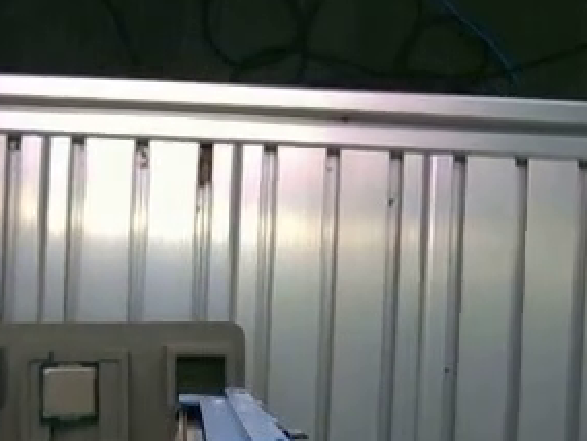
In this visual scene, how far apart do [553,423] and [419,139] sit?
0.653ft

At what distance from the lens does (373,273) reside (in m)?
0.525

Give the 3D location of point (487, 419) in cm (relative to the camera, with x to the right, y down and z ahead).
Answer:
(12.2, 12.6, 52.3)

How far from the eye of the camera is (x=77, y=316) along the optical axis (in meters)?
0.494

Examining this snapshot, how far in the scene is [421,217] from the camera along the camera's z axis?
536 mm

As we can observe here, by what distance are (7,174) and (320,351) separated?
0.226 m

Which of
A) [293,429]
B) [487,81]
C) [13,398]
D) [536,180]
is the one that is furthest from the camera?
[487,81]

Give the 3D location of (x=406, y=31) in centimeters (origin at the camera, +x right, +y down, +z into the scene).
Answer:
(18.4, -30.9, 144.1)

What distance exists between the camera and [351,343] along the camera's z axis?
1.697ft

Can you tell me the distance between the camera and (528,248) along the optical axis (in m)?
0.540

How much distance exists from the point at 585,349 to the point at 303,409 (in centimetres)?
18.4

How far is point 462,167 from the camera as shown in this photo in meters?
0.544

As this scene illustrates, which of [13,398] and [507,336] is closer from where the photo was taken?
[13,398]

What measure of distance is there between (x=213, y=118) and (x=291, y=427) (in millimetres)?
200

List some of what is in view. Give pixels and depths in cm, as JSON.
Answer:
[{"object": "slatted table", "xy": [526, 439], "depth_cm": 52.5}]

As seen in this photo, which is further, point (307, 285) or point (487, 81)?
point (487, 81)

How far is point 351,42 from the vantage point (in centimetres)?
142.5

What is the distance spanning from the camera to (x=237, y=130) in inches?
20.57
